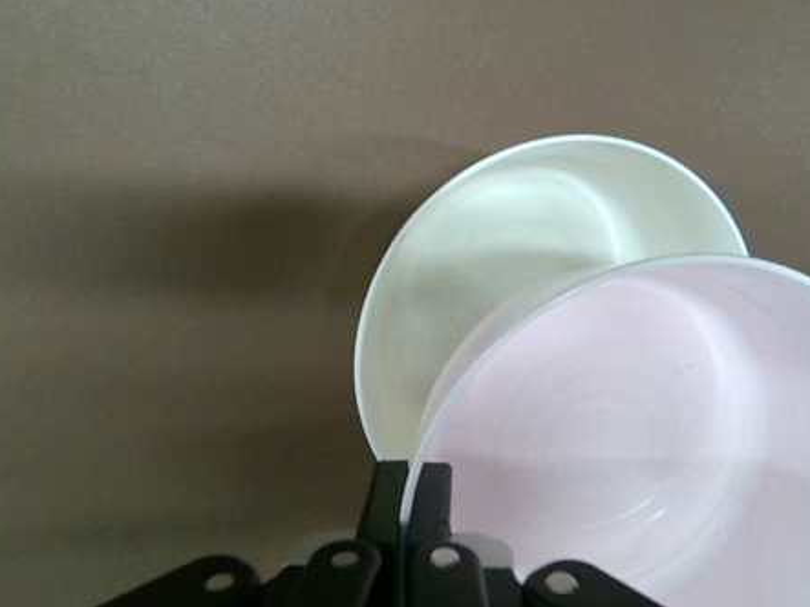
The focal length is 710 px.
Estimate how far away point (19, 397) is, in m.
0.21
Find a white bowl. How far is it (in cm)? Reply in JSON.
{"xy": [549, 209], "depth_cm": 22.4}
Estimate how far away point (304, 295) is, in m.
0.22
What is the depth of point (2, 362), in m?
0.20
